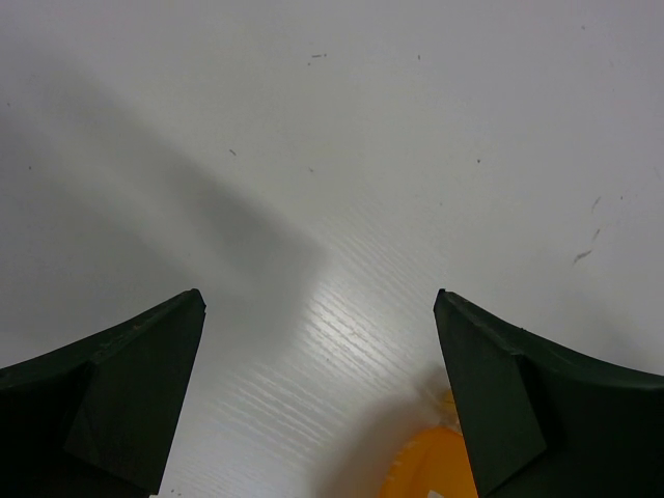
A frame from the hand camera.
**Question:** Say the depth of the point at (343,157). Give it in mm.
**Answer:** 229 millimeters

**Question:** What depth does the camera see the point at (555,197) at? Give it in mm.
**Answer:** 280 millimeters

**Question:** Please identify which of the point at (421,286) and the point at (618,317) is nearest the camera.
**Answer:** the point at (421,286)

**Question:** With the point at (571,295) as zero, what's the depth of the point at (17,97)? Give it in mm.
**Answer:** -107 millimeters

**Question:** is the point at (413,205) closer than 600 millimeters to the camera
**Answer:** yep

